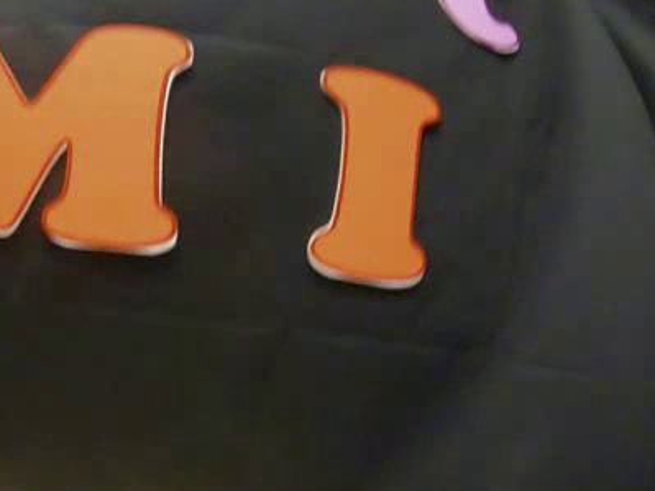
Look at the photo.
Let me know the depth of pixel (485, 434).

28.9in.

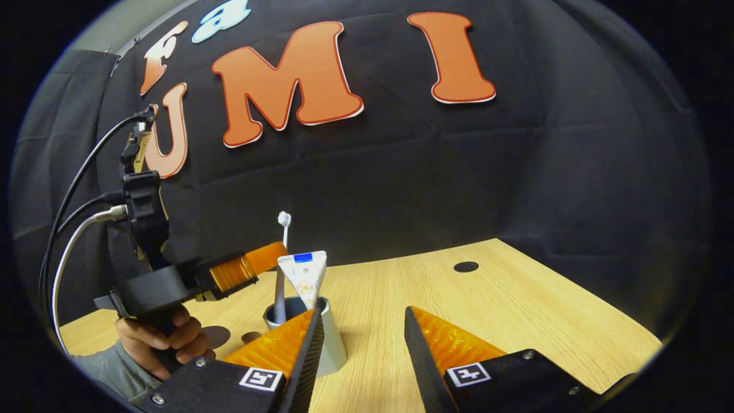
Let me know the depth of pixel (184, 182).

21.5in.

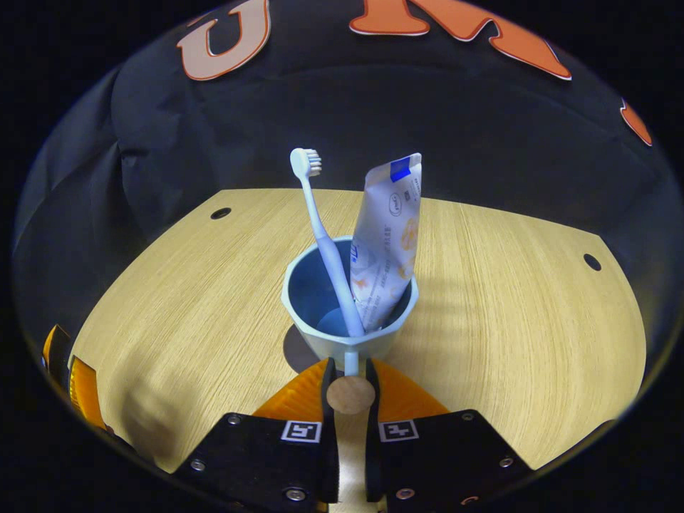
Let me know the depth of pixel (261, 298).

10.2in.

